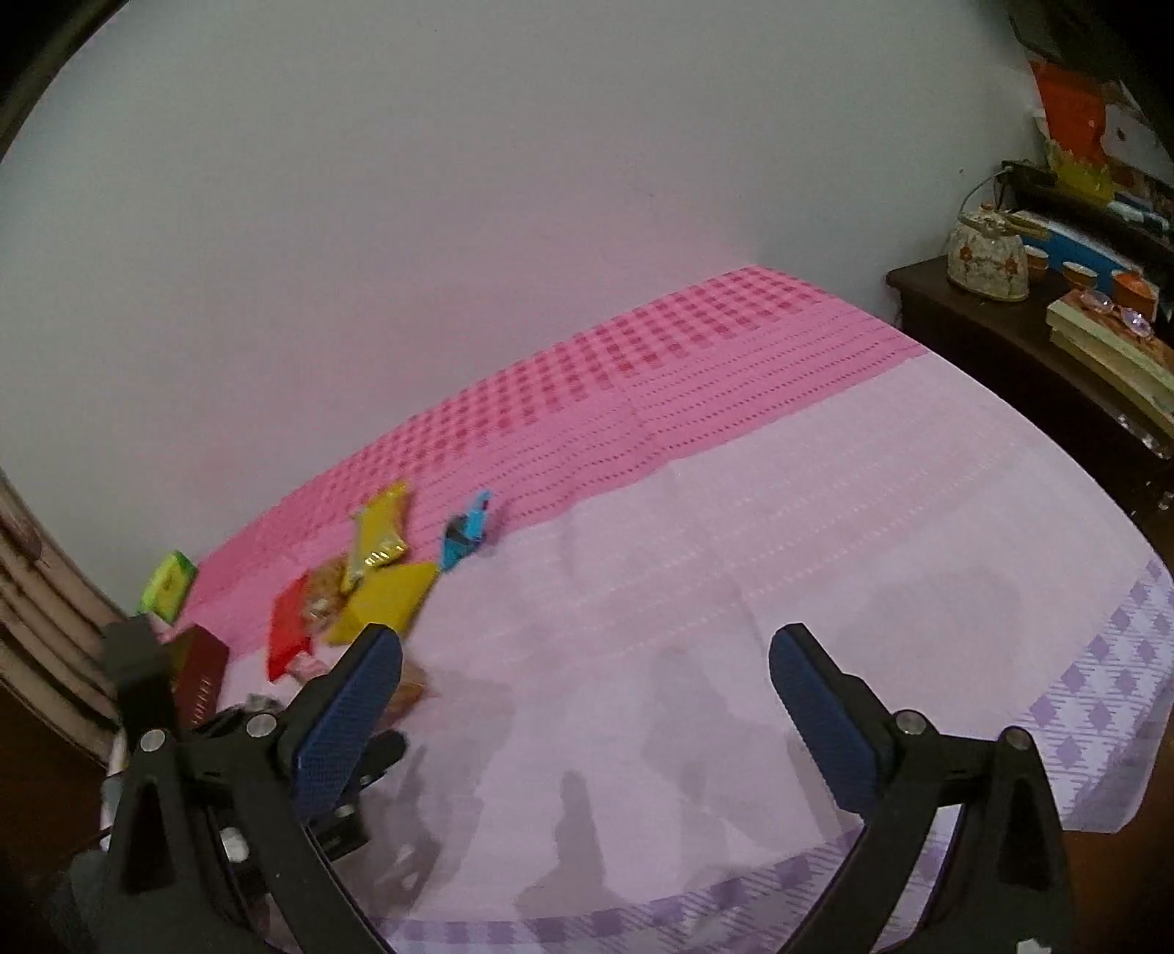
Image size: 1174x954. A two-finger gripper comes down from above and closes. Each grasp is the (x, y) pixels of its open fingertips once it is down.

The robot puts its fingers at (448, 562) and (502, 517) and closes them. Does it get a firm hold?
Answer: No

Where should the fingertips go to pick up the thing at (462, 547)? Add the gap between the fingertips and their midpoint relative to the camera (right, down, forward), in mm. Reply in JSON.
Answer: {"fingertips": [[462, 561], [496, 500]], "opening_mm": 57, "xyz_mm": [-76, 22, 322]}

